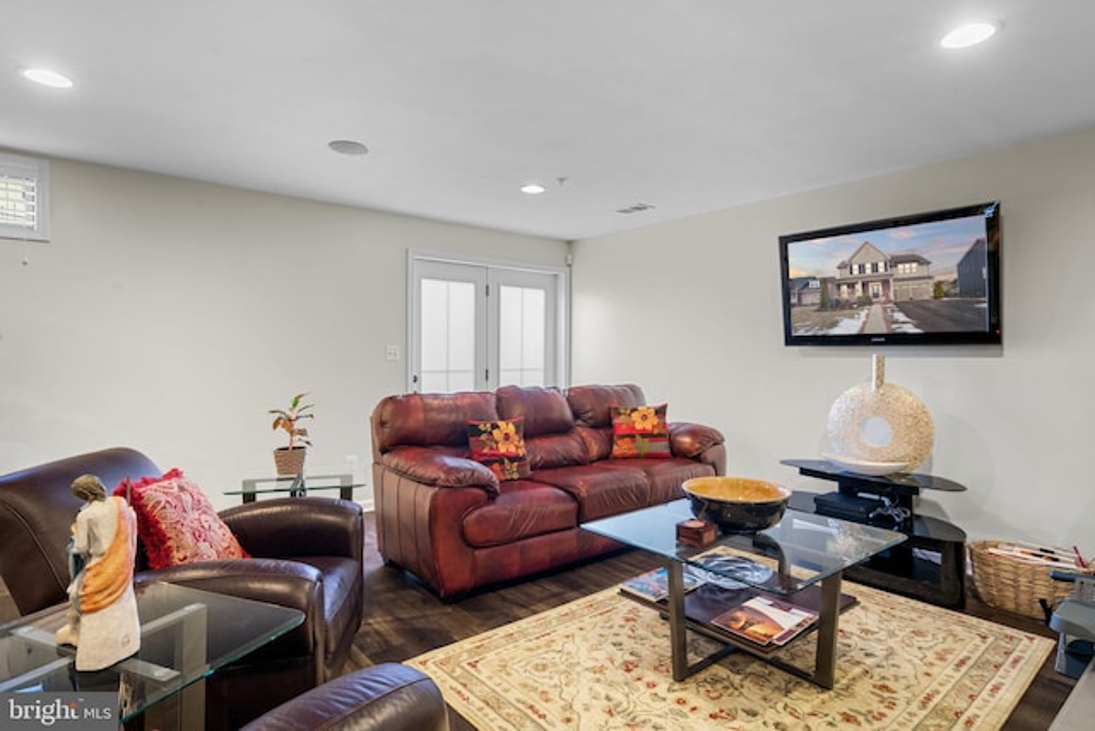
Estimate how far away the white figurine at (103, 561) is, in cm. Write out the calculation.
Opposite edges: (94, 476), (94, 672)
Physical size ≈ 37.5 cm
Size in the image = 672 - 476 = 196 px
Focal length ≈ 570 px
Distance = focal length × physical size / size in the image = 570 × 37.5 / 196 = 109.1 cm
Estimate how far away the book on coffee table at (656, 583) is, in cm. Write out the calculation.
Opposite edges: (619, 586), (703, 581)
Physical size ≈ 38.1 cm
Size in the image = √((703 - 619)² + (586 - 581)²) = 84 px
Distance = focal length × physical size / size in the image = 570 × 38.1 / 84 = 258.5 cm
